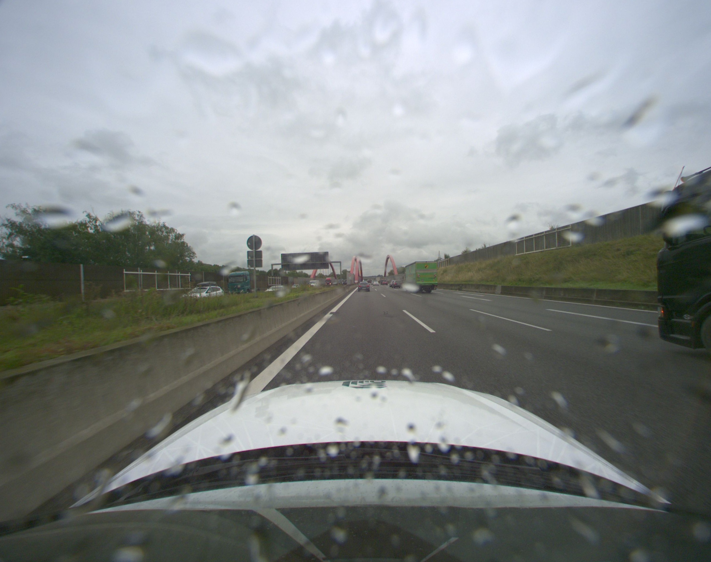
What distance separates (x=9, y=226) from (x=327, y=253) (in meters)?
56.8

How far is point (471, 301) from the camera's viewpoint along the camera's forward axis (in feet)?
61.6

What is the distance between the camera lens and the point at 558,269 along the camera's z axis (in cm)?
2445

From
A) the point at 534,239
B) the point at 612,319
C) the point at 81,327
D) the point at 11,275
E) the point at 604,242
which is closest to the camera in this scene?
the point at 81,327

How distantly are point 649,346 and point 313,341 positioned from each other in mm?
7714

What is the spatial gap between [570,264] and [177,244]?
5627 centimetres

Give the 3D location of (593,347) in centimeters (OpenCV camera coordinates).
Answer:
(514, 149, 586)

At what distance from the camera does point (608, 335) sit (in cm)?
714

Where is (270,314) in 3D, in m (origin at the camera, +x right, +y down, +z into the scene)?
(-2.33, 0.90, 6.89)

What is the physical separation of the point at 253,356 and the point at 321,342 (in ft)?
5.66

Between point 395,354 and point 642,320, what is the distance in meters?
10.4

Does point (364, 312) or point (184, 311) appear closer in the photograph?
point (184, 311)

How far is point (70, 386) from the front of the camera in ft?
7.14

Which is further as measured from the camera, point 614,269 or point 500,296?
point 500,296

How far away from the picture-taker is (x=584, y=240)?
90.6 feet

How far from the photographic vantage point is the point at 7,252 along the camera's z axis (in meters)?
42.9

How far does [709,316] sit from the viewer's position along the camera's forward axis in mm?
4854

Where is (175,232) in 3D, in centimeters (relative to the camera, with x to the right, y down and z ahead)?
(-3352, -840, 4810)

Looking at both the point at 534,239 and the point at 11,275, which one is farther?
the point at 534,239

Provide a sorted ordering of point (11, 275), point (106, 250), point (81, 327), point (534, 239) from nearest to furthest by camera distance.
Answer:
point (81, 327) < point (11, 275) < point (534, 239) < point (106, 250)

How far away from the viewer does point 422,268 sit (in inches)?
1204

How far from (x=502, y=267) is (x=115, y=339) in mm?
40429

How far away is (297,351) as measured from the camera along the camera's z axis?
589 centimetres
